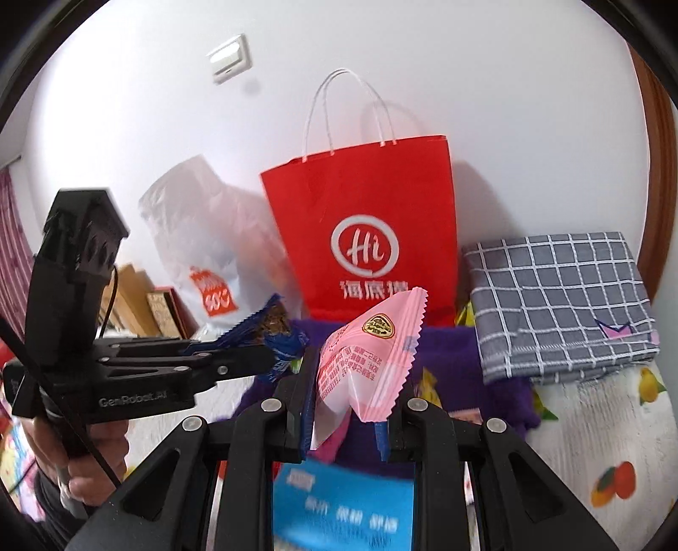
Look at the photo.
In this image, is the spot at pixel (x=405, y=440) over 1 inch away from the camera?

Yes.

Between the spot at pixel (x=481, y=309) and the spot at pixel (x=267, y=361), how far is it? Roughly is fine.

11 inches.

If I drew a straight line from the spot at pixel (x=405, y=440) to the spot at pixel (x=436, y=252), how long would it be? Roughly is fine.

10 inches.

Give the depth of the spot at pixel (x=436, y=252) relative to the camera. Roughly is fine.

12 inches.

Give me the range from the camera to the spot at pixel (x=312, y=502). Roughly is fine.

6 inches.

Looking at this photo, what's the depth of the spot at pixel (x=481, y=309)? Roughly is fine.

12 inches.

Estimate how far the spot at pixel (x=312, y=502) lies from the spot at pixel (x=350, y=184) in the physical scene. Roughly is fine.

12 inches.

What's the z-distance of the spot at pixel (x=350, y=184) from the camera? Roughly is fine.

11 inches.

